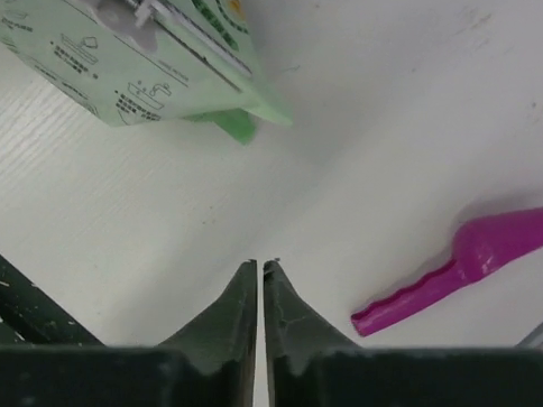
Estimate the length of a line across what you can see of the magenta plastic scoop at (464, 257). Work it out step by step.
Real size ≈ 4.3 cm
Endpoints: (454, 238), (477, 280)
Size in the image = sqrt((477 - 454)^2 + (280 - 238)^2) = 48 px
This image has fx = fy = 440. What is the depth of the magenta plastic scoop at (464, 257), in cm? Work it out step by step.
Distance from the camera = focal length * real size / size in the image = 440 * 4.3 / 48 = 39.4 cm
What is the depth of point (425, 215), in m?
0.423
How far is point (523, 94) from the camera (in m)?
0.412
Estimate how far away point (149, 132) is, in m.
0.389
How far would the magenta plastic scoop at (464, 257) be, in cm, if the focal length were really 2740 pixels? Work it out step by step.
Distance from the camera = focal length * real size / size in the image = 2740 * 4.3 / 48 = 245.5 cm
